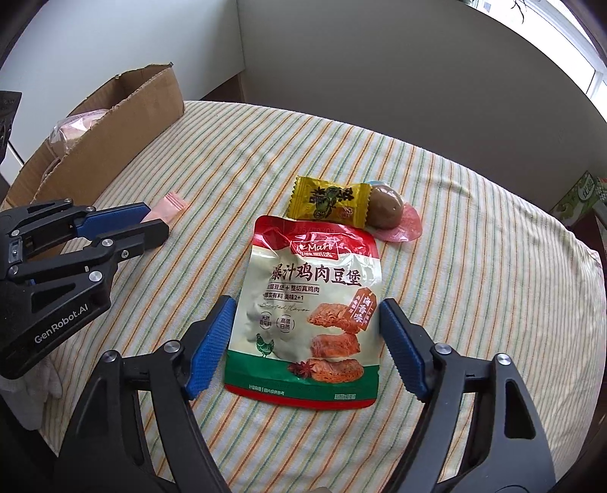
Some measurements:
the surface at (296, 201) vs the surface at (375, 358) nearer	The surface at (375, 358).
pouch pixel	(307, 322)
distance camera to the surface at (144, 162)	0.17 m.
